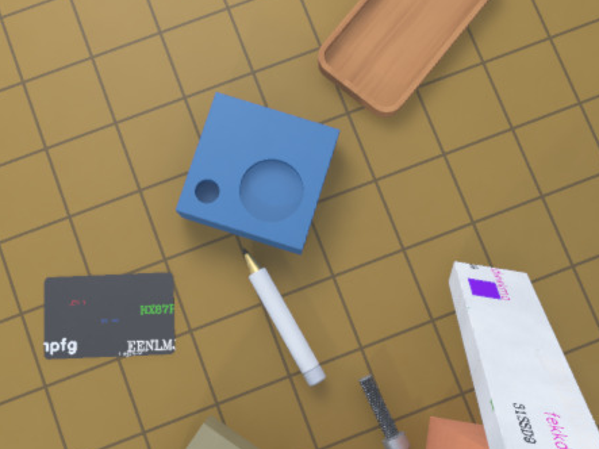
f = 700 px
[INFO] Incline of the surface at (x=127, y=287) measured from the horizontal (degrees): 0
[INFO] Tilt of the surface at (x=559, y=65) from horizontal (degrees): 0
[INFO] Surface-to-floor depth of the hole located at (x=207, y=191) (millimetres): 11
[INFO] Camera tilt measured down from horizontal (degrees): 81
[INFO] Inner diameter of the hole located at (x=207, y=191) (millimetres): 16
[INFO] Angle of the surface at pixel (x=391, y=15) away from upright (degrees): 90
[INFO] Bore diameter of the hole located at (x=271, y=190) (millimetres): 41
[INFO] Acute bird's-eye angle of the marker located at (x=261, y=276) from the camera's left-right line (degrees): 60
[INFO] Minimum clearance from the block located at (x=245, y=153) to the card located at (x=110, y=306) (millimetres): 37
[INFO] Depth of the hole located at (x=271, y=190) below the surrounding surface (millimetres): 6
